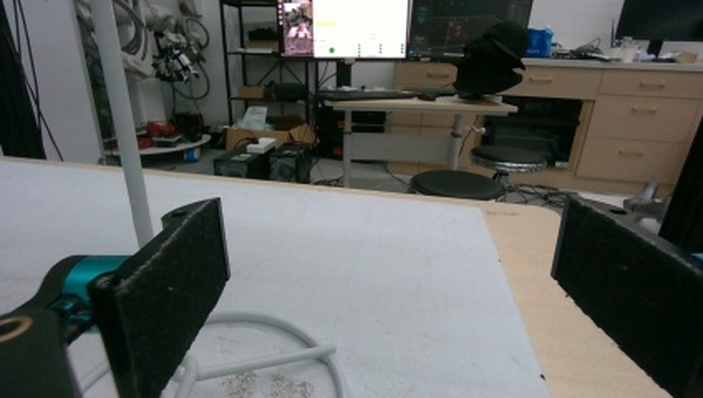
Please tell me the depth of the surface at x=407, y=236 as seen from the camera. (Unit: centimetres) Just the number. Answer: 35.4
I'd like the distance from the camera to the surface at x=305, y=246. (Unit: centimetres) Just the number. Answer: 32.9
Taking depth into account, what's the distance between the surface at x=314, y=78 and the surface at x=305, y=246, in centimetres? Just the number. Answer: 298.9
Report the depth value at the surface at x=335, y=330. (Unit: centimetres) Just the number. Answer: 22.7
How far would I have to move to get from the surface at x=539, y=146 to the surface at x=407, y=236 in a straight line, in centimetres? Just the number. Answer: 251.3
Estimate the distance from the camera to the surface at x=539, y=146. (Unit: centimetres) Just the number. Answer: 249.4
Compare the depth of the surface at x=314, y=78 and the surface at x=698, y=218; which is closer to the camera? Answer: surface at x=698, y=218
What's the camera depth reading for the surface at x=201, y=150, in centimetres? Just the number. Answer: 314.1
